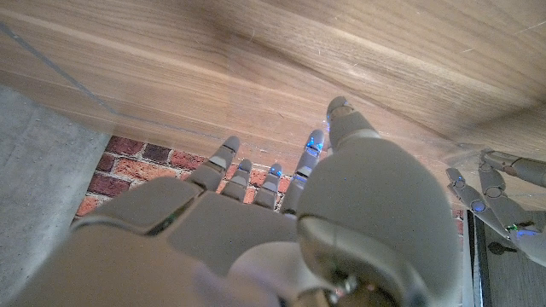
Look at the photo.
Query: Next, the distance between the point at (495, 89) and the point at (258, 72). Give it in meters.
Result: 0.248 m
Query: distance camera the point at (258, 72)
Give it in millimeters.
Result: 232 mm
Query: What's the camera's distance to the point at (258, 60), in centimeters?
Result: 21.2 cm
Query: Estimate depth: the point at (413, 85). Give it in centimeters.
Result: 20.5 cm
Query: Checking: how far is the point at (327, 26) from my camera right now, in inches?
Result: 6.4 in
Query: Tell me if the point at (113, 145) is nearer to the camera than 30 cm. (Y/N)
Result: N
